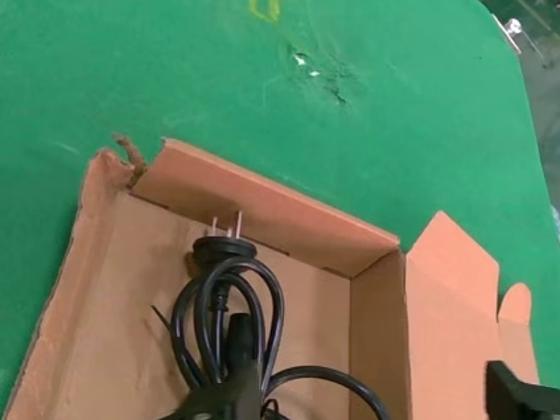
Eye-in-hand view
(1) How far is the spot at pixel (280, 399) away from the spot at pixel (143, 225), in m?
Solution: The straight-line distance between the spot at pixel (280, 399) and the spot at pixel (143, 225) is 0.133 meters.
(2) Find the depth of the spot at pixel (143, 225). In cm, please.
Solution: The depth of the spot at pixel (143, 225) is 31.2 centimeters.
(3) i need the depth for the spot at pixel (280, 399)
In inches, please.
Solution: The camera is separated from the spot at pixel (280, 399) by 12.6 inches.
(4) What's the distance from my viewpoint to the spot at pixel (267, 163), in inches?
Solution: The distance from the camera to the spot at pixel (267, 163) is 15.4 inches.
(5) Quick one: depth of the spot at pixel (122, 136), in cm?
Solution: The z-distance from the camera to the spot at pixel (122, 136) is 28.1 centimeters.
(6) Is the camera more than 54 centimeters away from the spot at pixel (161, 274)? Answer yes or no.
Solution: no
